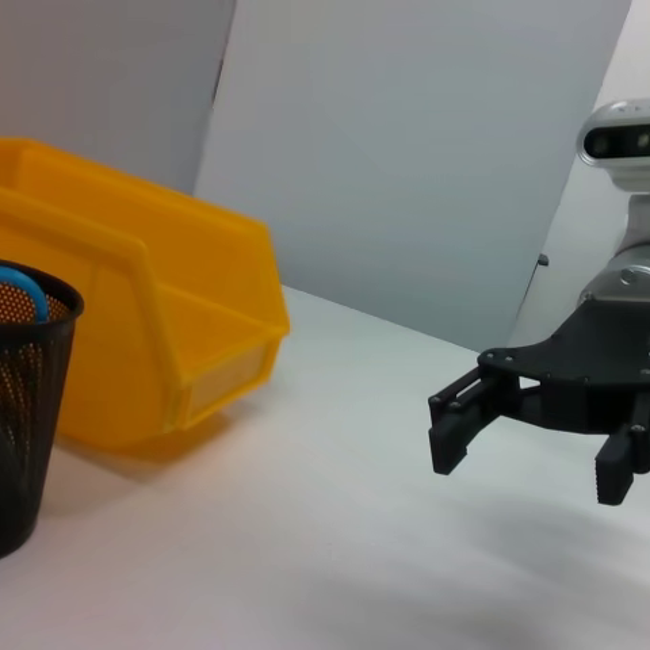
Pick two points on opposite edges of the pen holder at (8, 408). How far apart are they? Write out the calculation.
Actual span ≈ 11.9 cm
Opposite edges: (18, 264), (18, 547)
Span in the image = 547 − 264 = 283 px
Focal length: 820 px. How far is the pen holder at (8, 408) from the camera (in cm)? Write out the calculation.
Distance from the camera = focal length × actual span ÷ span in the image = 820 × 11.9 ÷ 283 = 34.5 cm
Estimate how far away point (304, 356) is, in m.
0.68
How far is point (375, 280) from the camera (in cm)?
94.4
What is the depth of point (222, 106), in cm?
88.8
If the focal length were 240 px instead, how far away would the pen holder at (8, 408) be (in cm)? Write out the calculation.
Distance from the camera = focal length × actual span ÷ span in the image = 240 × 11.9 ÷ 283 = 10.1 cm
